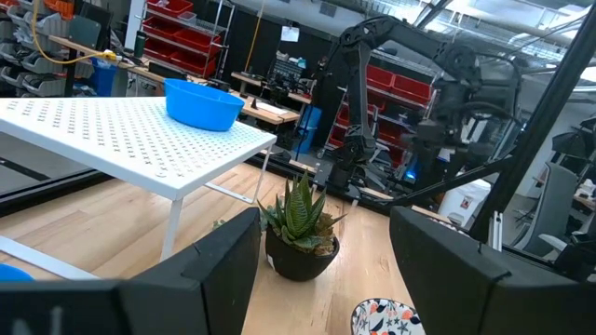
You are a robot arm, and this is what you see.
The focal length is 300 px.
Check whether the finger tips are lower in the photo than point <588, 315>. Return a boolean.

False.

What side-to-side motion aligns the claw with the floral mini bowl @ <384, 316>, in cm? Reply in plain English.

To be in line with the floral mini bowl @ <384, 316>, the fingertips should slide 8.0 centimetres to the right.

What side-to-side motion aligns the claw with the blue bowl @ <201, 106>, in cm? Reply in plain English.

To be in line with the blue bowl @ <201, 106>, the fingertips should slide 14.7 centimetres to the left.

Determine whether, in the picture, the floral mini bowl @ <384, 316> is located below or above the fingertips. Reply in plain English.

The floral mini bowl @ <384, 316> appears below the fingertips in the picture.

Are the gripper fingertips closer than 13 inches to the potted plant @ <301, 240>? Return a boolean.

True

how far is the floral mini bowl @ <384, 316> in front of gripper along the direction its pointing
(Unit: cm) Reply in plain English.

Only counting the approach direction, the floral mini bowl @ <384, 316> is forward of the fingertip plane by 15.5 centimetres.

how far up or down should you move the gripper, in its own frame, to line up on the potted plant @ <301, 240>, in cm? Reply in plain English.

The up/down move of the end effector in its own frame that lines it up with the potted plant @ <301, 240> is 14.6 centimetres down.

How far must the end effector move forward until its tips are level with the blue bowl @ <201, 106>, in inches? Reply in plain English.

The axial distance from the jaws to the blue bowl @ <201, 106> is 12.6 inches.

